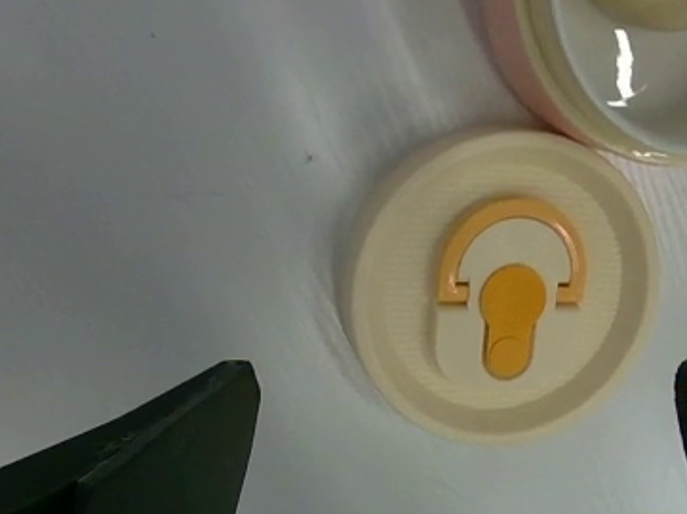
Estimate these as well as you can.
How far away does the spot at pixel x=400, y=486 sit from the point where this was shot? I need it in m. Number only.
0.284
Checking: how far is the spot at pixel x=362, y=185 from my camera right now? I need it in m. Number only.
0.256
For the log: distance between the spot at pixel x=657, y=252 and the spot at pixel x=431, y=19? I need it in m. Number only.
0.115
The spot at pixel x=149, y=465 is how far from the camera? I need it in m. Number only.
0.105
